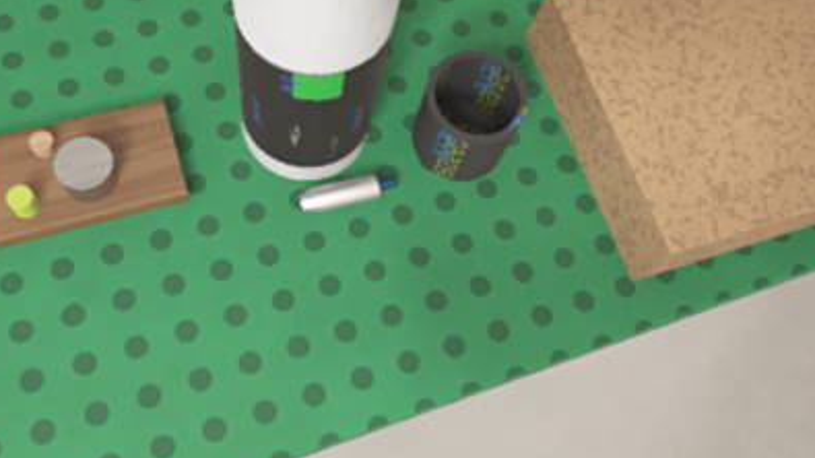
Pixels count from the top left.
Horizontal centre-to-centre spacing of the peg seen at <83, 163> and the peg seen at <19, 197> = 31 millimeters
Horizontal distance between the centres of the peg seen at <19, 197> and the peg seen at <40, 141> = 31 millimeters
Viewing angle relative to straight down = 21 deg
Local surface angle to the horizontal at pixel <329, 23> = 62 deg
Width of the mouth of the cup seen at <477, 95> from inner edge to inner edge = 41 millimeters
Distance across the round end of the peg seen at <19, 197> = 11 millimeters
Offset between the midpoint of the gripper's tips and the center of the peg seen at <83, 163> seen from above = 201 millimeters
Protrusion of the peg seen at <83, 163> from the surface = 17 millimeters
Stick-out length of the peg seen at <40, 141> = 7 millimeters
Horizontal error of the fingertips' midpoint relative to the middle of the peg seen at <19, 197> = 205 millimeters
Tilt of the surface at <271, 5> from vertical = 28 deg
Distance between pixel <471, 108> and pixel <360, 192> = 80 millimeters
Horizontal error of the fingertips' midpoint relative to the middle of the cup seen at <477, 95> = 209 millimeters
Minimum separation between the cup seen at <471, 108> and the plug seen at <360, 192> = 19 millimeters
